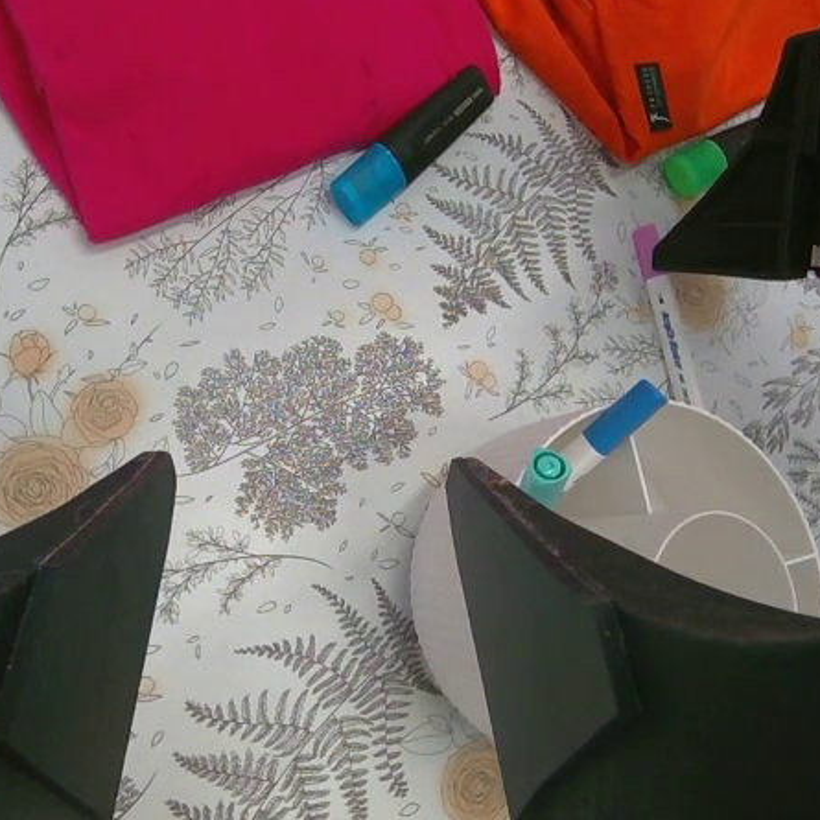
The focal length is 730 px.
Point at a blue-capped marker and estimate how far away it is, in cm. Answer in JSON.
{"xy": [413, 146], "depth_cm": 35.4}
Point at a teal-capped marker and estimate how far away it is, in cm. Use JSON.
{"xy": [544, 480], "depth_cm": 20.9}
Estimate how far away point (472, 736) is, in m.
0.328
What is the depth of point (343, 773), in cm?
30.9
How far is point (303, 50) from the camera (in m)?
0.346
